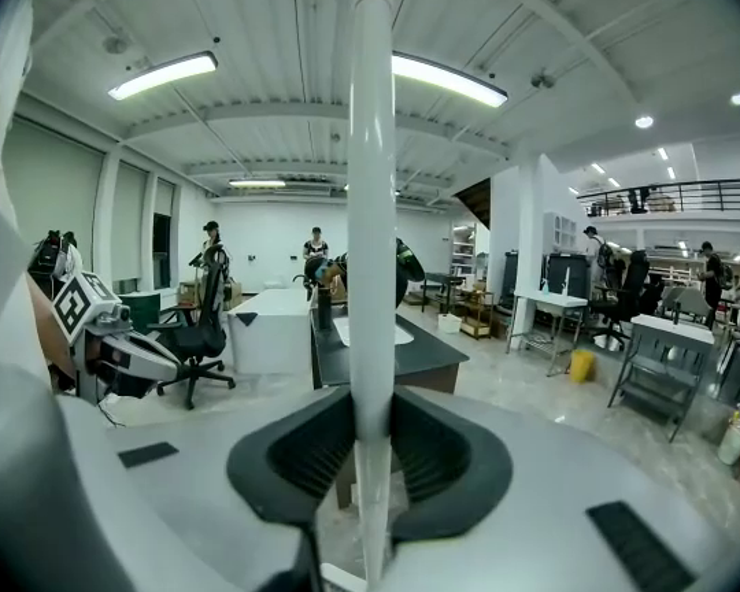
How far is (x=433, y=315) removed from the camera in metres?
3.75

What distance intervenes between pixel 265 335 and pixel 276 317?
19.2 cm

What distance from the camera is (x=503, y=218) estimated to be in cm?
278.6

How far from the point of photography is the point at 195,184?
129.11 inches

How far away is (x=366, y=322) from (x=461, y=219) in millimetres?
5636

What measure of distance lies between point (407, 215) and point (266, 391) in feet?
14.86

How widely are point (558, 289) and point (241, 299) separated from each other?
5476mm

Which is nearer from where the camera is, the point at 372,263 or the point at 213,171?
the point at 372,263

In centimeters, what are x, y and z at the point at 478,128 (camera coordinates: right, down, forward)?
(137.9, -212.8, 197.4)

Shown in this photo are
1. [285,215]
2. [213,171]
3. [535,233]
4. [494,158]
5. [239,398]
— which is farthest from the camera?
[285,215]

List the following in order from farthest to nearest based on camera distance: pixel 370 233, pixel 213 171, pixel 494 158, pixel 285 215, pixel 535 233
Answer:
1. pixel 285 215
2. pixel 213 171
3. pixel 494 158
4. pixel 535 233
5. pixel 370 233

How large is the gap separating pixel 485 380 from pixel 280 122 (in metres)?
3.82

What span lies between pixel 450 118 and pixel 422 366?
2793mm

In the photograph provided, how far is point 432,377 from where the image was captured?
673 millimetres

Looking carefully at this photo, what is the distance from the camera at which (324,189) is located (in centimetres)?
420.6

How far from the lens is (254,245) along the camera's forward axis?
440.0cm

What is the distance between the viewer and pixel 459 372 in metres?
1.88

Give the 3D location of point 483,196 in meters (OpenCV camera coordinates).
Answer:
(2.291, -2.001, 3.598)

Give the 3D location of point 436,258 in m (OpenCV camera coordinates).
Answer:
(1.663, -0.935, 4.972)

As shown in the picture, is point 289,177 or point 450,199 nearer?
point 289,177

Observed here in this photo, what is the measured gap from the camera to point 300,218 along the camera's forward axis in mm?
4483

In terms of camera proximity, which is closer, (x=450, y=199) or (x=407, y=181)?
(x=407, y=181)

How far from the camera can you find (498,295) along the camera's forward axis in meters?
3.00
